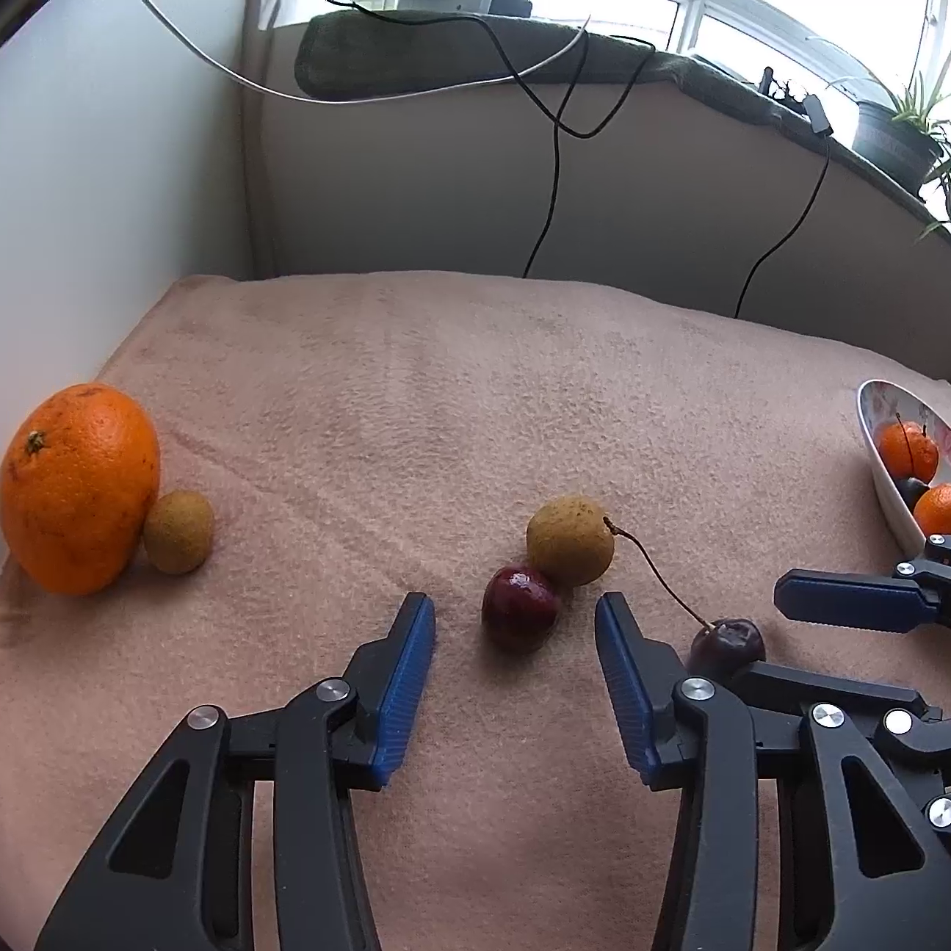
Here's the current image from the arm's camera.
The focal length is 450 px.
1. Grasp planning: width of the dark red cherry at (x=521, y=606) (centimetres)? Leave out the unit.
2.1
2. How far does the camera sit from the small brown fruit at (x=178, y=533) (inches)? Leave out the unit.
4.3
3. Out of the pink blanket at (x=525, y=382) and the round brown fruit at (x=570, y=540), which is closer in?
round brown fruit
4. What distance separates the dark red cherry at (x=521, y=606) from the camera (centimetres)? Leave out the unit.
11.6
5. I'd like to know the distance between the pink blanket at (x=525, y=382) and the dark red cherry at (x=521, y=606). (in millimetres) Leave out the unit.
111
